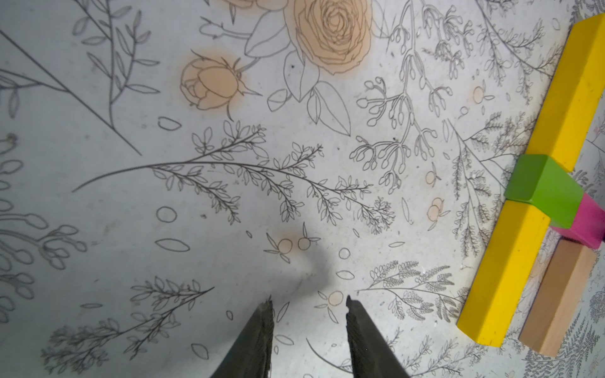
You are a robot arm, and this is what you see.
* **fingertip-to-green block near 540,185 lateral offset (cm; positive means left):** -15.0
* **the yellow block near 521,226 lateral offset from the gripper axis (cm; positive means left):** -13.8
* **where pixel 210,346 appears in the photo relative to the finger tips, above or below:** below
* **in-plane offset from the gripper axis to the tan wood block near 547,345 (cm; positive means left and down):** -19.9, 9.7
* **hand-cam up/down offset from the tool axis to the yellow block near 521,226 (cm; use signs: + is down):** -0.7
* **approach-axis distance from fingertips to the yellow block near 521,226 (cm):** 4.8
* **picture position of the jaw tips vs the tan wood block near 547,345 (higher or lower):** higher
